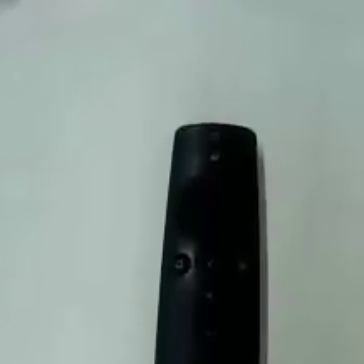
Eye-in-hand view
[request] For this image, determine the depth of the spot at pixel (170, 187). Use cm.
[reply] ~14.5 cm.
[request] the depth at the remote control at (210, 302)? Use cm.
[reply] ~11.6 cm.
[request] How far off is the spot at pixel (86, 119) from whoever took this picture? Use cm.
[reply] ~18.9 cm.
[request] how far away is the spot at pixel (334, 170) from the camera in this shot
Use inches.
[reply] ~6.4 in.
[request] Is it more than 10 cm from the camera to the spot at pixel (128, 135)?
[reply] Yes.
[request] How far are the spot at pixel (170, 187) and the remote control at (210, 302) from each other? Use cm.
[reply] ~5.1 cm.
